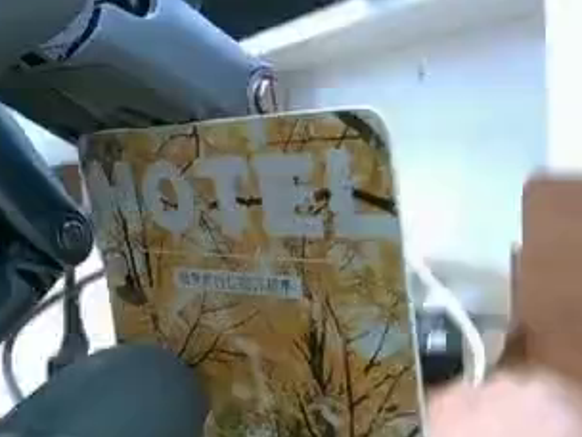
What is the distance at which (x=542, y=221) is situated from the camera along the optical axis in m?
0.277

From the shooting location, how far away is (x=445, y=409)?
10.92 inches

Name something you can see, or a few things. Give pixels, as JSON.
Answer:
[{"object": "card", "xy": [272, 409]}]

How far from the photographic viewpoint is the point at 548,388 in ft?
0.867

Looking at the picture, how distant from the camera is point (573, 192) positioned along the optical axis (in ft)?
0.863

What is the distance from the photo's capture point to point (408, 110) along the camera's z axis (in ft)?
3.066

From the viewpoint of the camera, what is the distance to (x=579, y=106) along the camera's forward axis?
1.494ft
